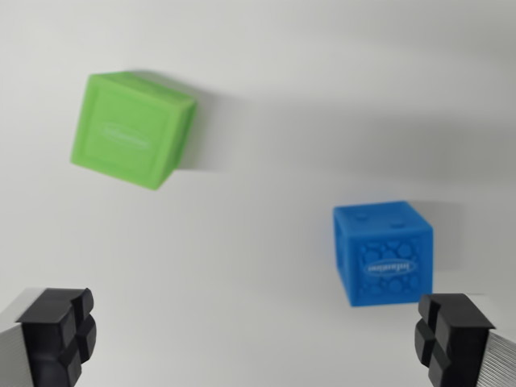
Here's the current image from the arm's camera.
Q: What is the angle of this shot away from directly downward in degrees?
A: 17
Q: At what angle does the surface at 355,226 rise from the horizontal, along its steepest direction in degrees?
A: 88
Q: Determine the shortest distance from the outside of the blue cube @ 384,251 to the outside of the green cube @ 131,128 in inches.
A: 5
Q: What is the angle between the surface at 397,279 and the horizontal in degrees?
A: 1
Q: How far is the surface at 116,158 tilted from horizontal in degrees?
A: 1
